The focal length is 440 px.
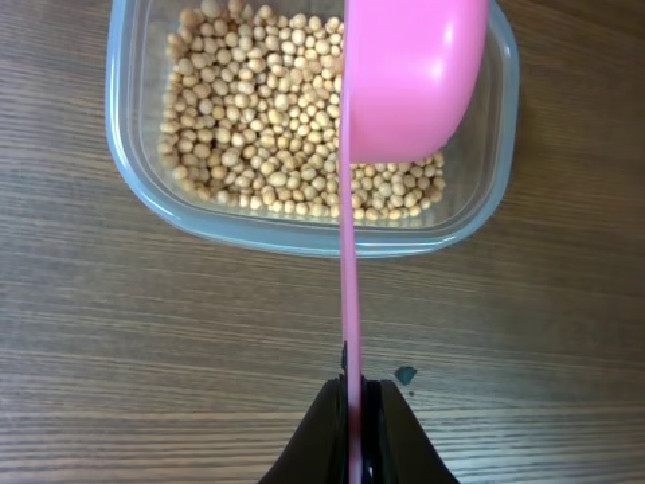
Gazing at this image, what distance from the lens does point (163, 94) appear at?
0.608 feet

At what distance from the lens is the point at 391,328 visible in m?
0.26

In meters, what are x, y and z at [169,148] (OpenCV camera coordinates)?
(-0.062, -0.038, 0.184)

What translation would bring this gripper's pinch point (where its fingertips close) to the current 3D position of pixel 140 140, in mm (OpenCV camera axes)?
(-74, -72, 69)

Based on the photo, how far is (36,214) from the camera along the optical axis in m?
0.22

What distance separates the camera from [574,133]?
0.27 meters

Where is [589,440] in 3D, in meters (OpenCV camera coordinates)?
(0.187, 0.139, 0.287)

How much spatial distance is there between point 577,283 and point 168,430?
0.868 ft

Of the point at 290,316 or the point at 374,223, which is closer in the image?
the point at 374,223

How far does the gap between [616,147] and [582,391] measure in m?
0.17

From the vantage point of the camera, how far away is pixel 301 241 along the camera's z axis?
0.17m

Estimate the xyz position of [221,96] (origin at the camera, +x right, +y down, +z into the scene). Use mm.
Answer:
(-46, -67, 203)

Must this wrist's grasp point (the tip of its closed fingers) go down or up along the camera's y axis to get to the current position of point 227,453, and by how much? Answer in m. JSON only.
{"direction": "down", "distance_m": 0.083}

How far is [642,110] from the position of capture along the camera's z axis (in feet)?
0.90

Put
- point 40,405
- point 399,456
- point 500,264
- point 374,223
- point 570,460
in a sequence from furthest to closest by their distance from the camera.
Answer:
point 570,460
point 500,264
point 40,405
point 374,223
point 399,456

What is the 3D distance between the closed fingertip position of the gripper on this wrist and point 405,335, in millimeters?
170

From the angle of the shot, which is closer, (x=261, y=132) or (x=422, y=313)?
(x=261, y=132)

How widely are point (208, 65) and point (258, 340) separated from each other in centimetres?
14.2

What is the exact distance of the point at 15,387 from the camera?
226 mm

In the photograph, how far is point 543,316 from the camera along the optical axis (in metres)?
0.27

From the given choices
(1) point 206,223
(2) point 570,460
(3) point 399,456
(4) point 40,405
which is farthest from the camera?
(2) point 570,460

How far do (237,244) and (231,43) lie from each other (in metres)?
0.10

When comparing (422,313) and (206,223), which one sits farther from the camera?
(422,313)

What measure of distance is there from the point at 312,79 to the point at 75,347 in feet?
0.58

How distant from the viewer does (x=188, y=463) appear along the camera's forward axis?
0.797ft

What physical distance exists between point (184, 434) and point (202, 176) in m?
0.14

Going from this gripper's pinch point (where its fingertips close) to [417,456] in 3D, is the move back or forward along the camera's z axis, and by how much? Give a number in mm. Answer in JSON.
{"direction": "back", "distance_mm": 34}
